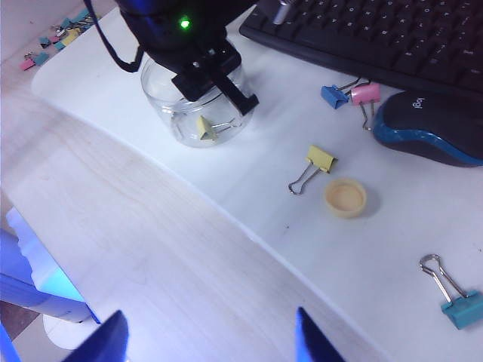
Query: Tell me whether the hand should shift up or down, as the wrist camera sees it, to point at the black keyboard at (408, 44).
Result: up
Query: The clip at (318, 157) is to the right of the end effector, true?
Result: yep
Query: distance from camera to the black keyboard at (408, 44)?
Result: 33.1 cm
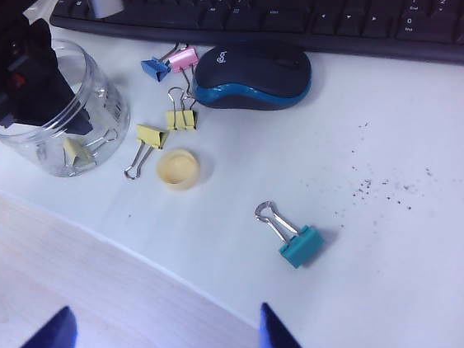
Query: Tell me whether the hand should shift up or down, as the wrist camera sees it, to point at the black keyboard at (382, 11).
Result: up
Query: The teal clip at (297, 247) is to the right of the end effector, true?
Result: yep
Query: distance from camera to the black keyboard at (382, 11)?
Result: 29.3 cm
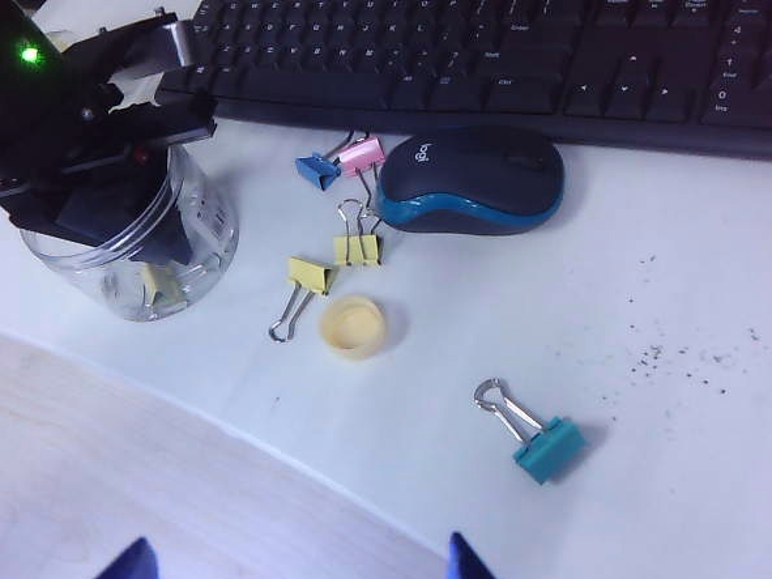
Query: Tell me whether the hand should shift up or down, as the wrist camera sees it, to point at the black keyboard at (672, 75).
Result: up
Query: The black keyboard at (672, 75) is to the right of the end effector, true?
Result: yep
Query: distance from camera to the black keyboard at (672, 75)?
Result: 29.6 cm
